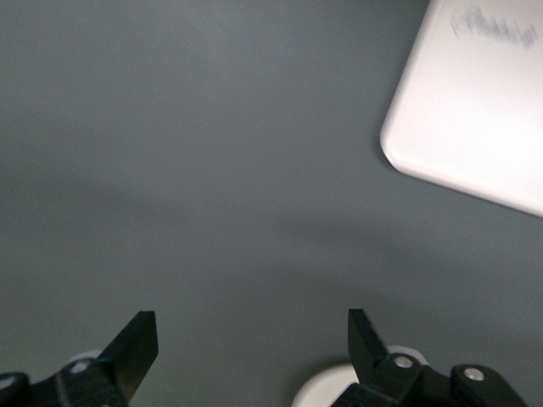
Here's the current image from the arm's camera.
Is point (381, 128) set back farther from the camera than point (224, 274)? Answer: No.
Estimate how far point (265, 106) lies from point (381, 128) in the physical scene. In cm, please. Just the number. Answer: 14.2
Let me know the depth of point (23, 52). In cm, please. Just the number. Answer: 40.5
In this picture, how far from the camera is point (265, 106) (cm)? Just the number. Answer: 39.6
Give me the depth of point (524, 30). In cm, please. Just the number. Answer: 34.9
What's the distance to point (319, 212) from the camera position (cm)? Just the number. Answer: 42.4
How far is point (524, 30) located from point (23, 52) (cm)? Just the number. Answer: 58.1
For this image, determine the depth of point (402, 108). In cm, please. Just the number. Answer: 38.0
